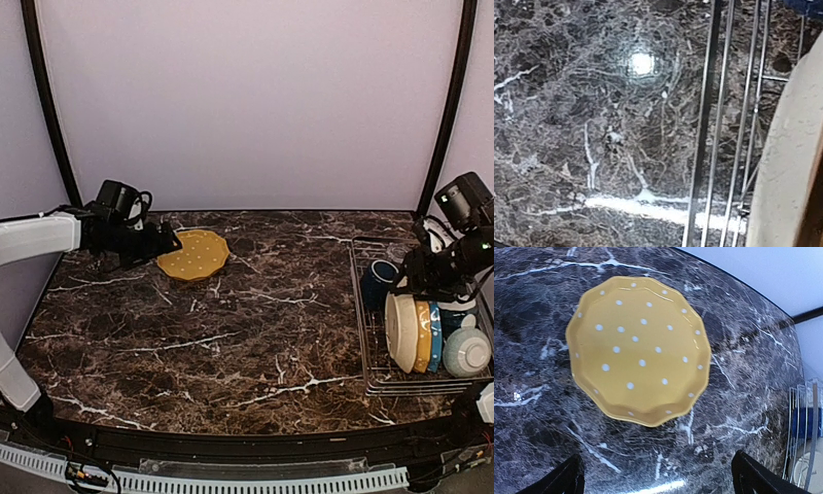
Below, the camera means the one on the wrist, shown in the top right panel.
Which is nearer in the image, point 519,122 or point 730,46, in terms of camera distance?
point 730,46

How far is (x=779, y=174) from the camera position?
0.103m

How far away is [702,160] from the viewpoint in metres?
0.318

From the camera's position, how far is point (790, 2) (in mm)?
237

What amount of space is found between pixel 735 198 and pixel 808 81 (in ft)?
0.711

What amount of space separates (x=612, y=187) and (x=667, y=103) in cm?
10.7

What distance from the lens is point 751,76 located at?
11.55 inches

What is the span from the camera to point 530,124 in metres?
0.414

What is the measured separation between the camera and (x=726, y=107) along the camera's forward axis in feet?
1.000

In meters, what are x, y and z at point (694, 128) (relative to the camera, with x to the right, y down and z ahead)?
(0.032, 0.005, 0.320)

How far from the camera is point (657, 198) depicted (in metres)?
0.342

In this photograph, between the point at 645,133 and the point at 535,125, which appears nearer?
the point at 645,133

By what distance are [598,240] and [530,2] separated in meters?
0.289

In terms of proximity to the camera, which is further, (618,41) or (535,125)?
(535,125)

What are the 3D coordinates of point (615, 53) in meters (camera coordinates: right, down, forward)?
(-0.043, -0.070, 0.352)

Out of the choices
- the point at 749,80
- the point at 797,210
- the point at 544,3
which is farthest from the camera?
the point at 544,3

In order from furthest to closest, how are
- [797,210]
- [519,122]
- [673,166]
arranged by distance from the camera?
1. [519,122]
2. [673,166]
3. [797,210]

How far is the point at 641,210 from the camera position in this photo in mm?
351

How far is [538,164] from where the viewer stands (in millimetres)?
412

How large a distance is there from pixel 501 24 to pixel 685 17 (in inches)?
10.17

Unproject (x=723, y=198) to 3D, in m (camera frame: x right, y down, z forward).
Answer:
(0.058, 0.066, 0.312)

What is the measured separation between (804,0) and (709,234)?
0.719 ft

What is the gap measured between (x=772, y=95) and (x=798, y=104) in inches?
7.43
